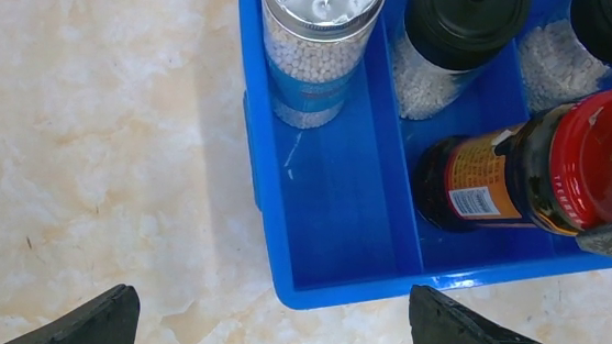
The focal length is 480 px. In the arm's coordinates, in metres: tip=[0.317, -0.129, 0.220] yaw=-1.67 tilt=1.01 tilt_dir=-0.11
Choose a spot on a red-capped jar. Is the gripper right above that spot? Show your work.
Red-capped jar: at (572, 172)
Where the gripper would land: (267, 300)
Error right in the picture ≈ 0.130 m
Error up in the picture ≈ 0.054 m
Picture right, in the arm's axes = (cos(yaw), sin(yaw)) = (cos(-1.67), sin(-1.67)) = (-0.099, -0.995)
Picture up, in the arm's axes = (-sin(yaw), cos(yaw)) = (0.995, -0.099)
Move = error right * picture right + error up * picture up = 0.130 * (-0.099, -0.995) + 0.054 * (0.995, -0.099) = (0.041, -0.135) m
Target = tip + move = (0.317, -0.129) + (0.041, -0.135) = (0.358, -0.264) m
Distance to move = sqrt(0.041^2 + (-0.135)^2) = 0.141 m
Lined up (within 0.02 m)? 0.141 >= 0.02, so no
